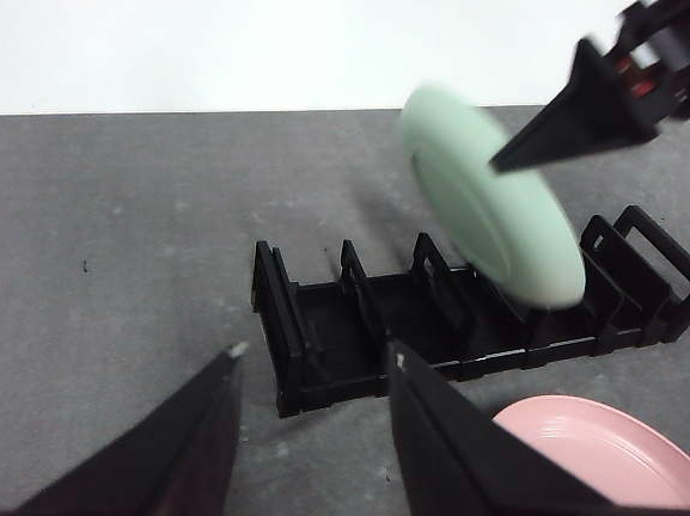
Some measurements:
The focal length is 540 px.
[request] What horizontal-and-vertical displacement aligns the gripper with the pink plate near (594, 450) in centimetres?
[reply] Right by 21.9 centimeters, down by 24.3 centimeters.
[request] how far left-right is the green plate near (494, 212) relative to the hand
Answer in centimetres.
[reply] Right by 10.4 centimeters.
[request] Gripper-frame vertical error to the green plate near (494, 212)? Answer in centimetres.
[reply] Down by 3.1 centimeters.
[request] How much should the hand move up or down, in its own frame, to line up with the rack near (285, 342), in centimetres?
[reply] Down by 14.1 centimeters.
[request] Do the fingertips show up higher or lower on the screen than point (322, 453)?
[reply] Higher.
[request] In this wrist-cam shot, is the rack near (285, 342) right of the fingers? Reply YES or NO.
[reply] NO.
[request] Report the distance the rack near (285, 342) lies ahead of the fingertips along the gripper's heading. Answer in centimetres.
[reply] Roughly 23.2 centimeters.
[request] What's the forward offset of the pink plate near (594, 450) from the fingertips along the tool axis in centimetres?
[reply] Roughly 23.7 centimeters.
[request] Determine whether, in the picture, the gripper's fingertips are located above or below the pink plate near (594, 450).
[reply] Above.
